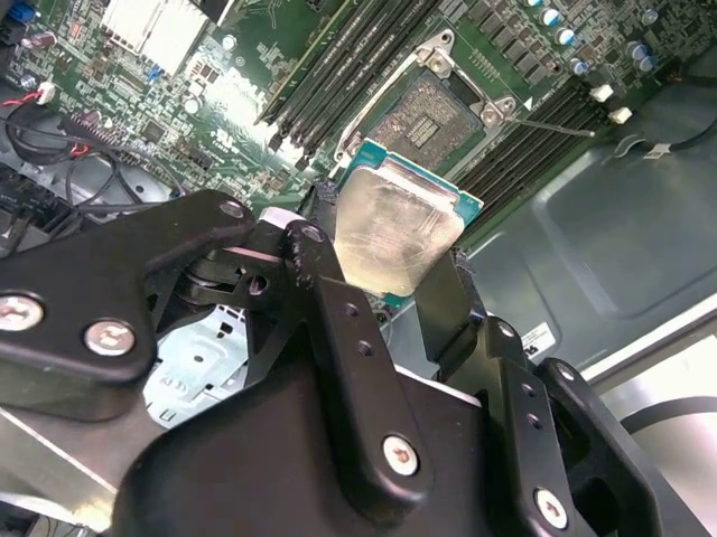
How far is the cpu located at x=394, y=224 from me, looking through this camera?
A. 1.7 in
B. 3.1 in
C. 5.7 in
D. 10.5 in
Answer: C. 5.7 in
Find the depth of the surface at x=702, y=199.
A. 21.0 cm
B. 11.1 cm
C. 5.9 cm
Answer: A. 21.0 cm
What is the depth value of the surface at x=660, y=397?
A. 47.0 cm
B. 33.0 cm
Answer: B. 33.0 cm
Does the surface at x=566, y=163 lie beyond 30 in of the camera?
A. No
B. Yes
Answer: A. No
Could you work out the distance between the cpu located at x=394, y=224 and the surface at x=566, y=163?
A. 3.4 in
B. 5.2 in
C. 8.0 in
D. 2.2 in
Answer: C. 8.0 in
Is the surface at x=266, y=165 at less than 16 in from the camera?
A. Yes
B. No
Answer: A. Yes
